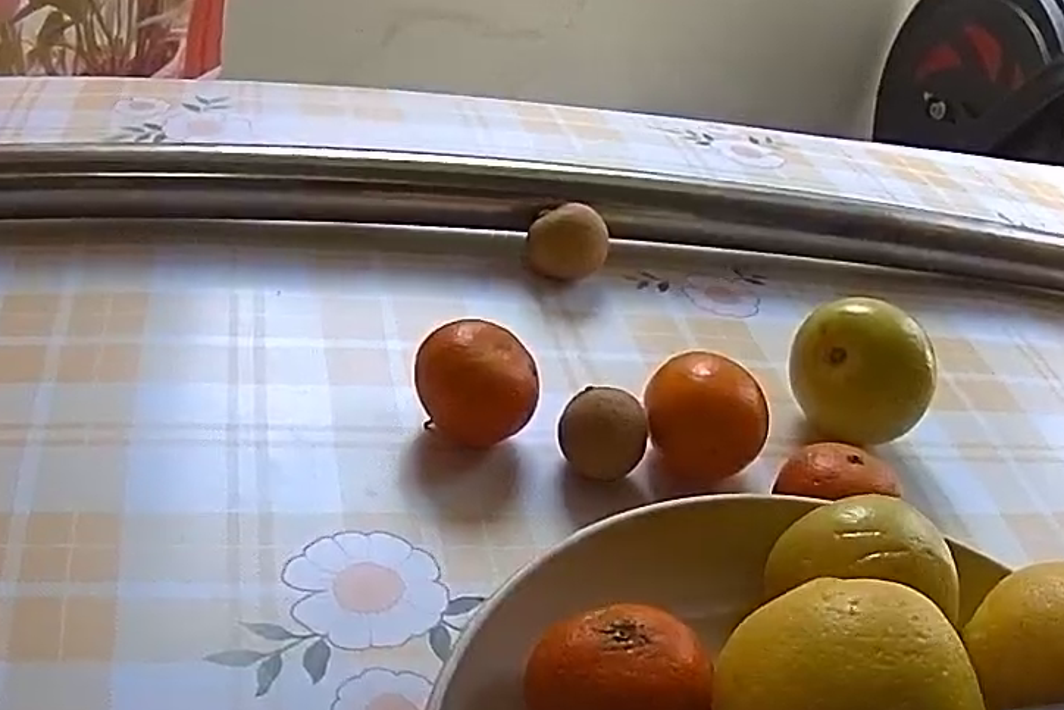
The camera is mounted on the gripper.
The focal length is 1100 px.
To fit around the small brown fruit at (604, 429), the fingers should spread 2.5 cm.
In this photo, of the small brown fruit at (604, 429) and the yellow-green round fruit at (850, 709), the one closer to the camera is the yellow-green round fruit.
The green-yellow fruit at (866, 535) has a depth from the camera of 23.8 cm.
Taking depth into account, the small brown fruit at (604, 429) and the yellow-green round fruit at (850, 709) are 12.9 cm apart.
